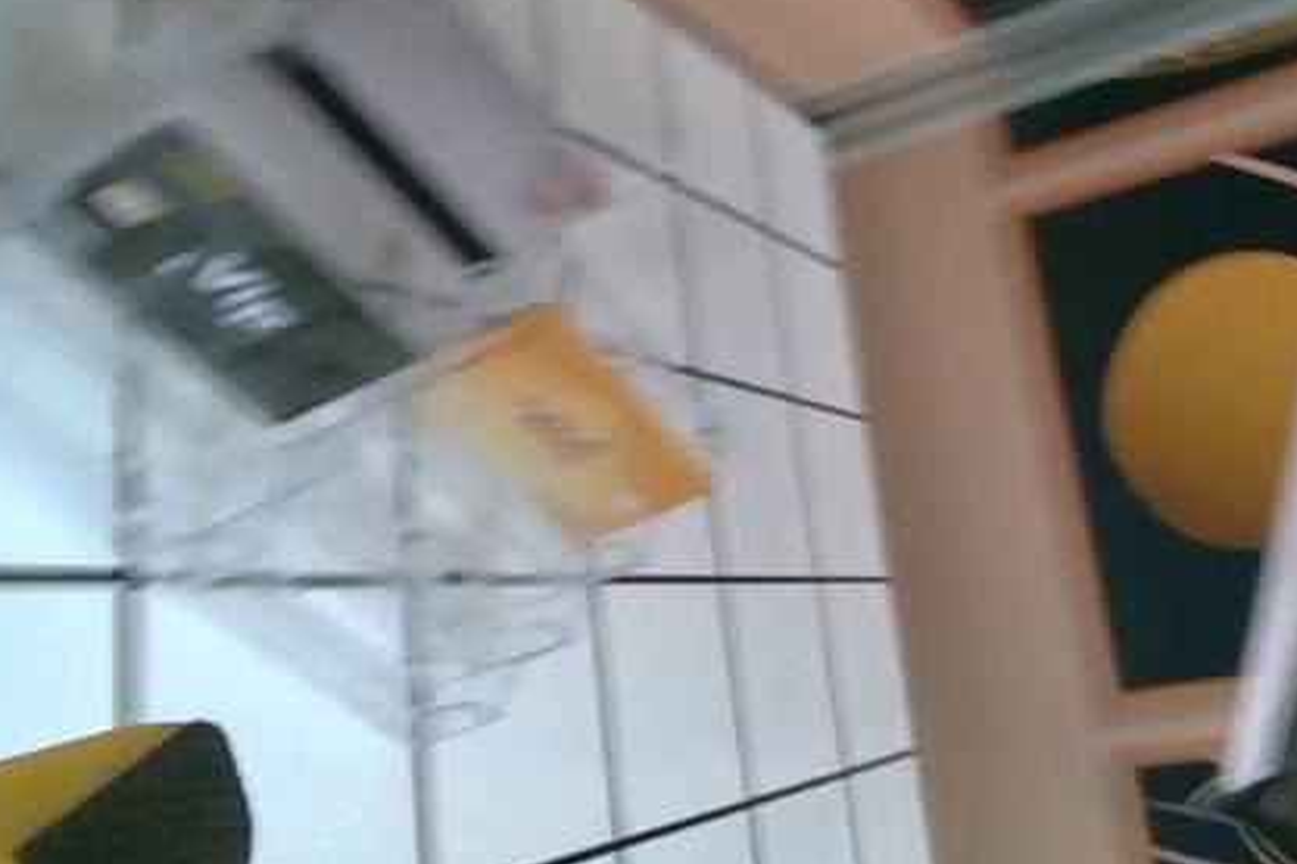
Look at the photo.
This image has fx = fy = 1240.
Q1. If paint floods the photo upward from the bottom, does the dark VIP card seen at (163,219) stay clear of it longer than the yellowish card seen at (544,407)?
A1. yes

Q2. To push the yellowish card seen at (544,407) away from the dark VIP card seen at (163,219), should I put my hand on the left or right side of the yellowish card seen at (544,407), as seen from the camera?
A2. left

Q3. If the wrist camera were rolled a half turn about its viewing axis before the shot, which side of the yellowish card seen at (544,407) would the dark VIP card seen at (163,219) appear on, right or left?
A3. right

